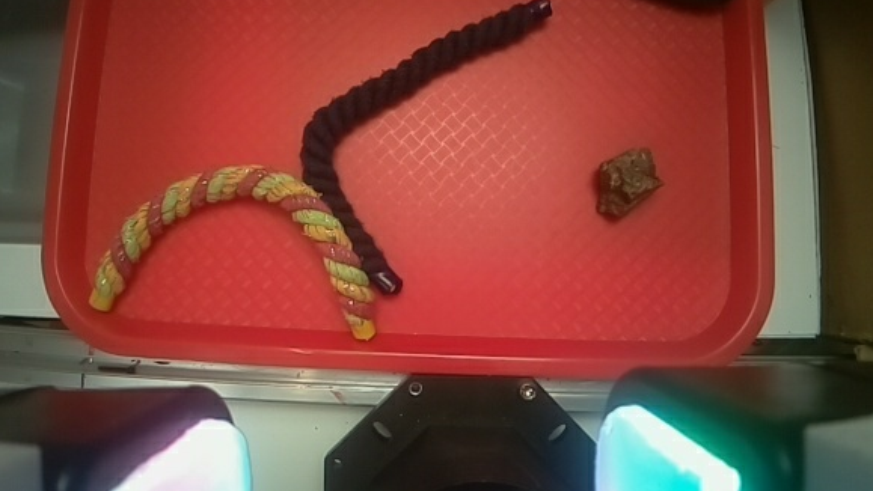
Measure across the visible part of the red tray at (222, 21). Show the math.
True span: about 40.2 cm
Opposite edges: (56, 120), (766, 120)
Apparent span = 766 - 56 = 710 px
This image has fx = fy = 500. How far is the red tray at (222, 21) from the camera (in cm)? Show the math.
Distance = focal length * true span / apparent span = 500 * 40.2 / 710 = 28.3 cm
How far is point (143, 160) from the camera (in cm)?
27.9
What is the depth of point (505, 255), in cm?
27.6
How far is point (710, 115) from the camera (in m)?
0.285
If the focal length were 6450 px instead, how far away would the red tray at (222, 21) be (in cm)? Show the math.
Distance = focal length * true span / apparent span = 6450 * 40.2 / 710 = 365.2 cm
